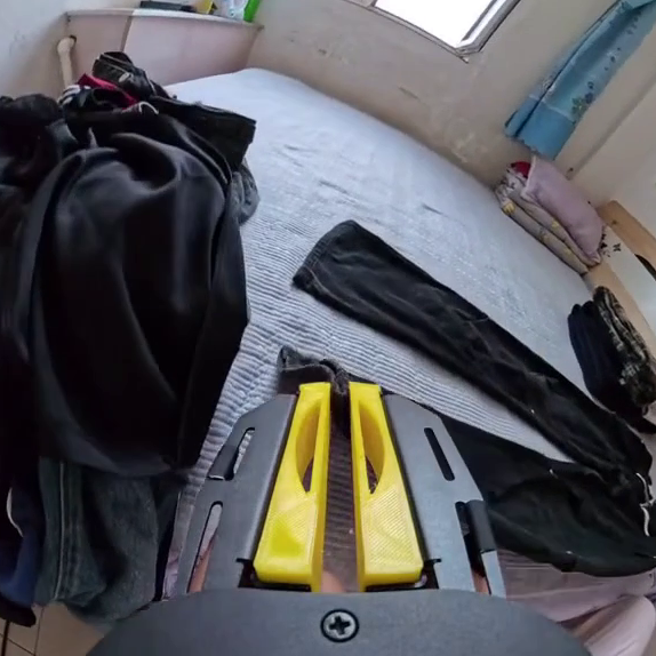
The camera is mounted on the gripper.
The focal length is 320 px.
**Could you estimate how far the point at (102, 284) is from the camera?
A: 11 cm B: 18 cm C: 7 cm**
B

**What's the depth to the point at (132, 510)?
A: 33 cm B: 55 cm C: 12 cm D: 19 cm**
D

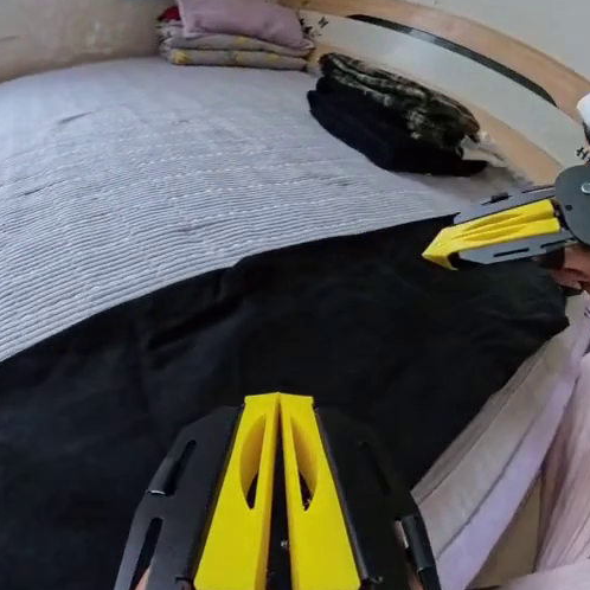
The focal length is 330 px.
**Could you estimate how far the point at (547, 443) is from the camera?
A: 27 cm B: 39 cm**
B

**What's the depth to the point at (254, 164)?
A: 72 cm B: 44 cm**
A

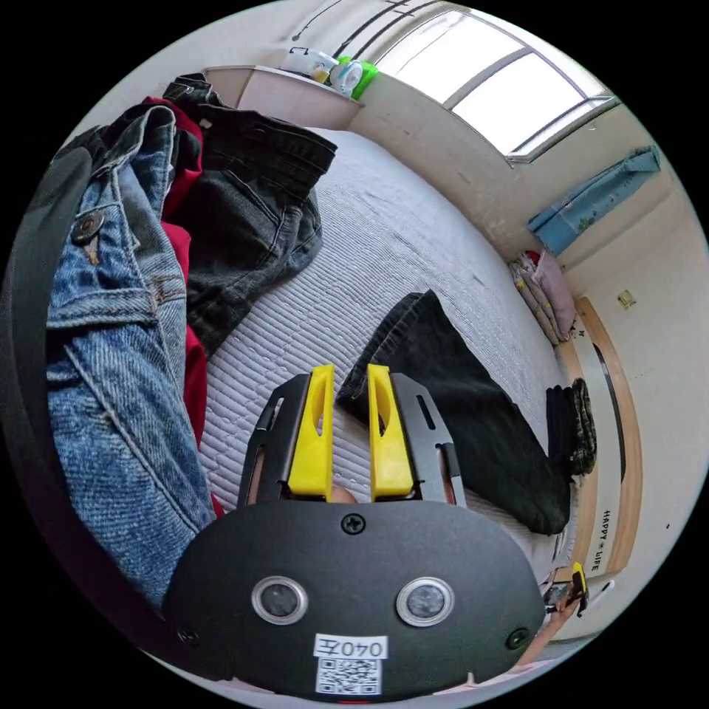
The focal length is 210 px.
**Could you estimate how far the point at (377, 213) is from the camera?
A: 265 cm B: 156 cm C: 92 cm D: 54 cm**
D

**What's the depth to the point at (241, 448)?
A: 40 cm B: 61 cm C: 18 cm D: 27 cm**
C

